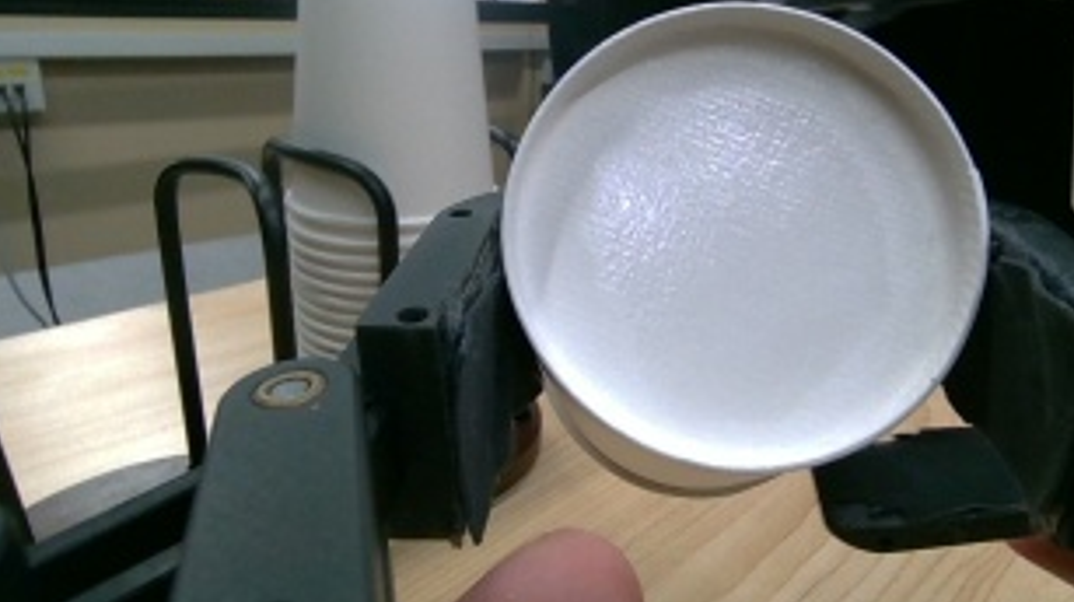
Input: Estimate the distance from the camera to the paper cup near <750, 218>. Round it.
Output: Approx. 9 cm
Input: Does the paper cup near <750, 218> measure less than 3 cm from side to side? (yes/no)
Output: No
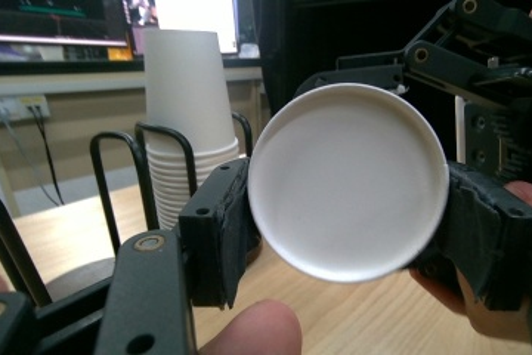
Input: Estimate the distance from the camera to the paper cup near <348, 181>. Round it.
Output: Approx. 9 cm
